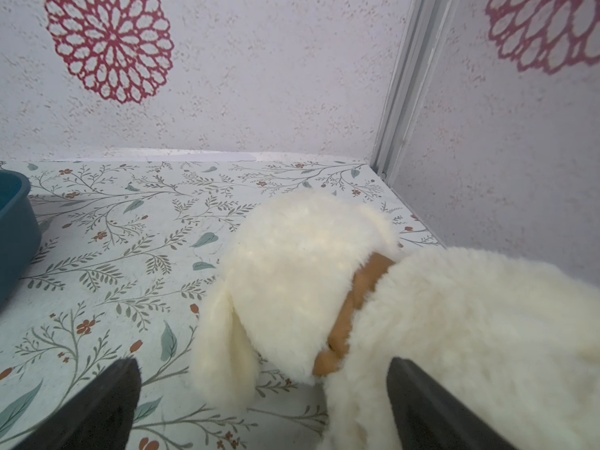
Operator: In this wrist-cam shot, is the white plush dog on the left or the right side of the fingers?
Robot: Right
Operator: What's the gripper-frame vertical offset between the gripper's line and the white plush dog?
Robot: Up by 5 mm
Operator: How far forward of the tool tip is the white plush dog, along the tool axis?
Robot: 8 mm
